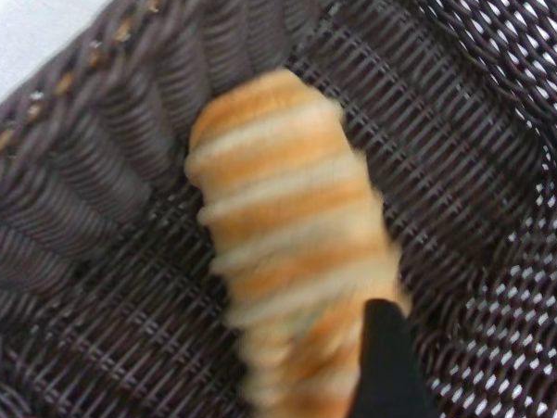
- farther from viewpoint the point at (433, 43) vs the point at (72, 408): The point at (433, 43)
- the point at (524, 171) depth: 12.2 inches
- distance camera to the point at (447, 49): 11.9 inches
- Euclidean the point at (524, 171)–the point at (447, 49): 3.1 inches
- viewer distance to the point at (299, 48): 11.1 inches
- the point at (528, 72) distance from lens: 11.6 inches
- straight-line distance the point at (72, 408) to the point at (299, 48): 7.6 inches
- camera depth of the point at (521, 174): 12.1 inches
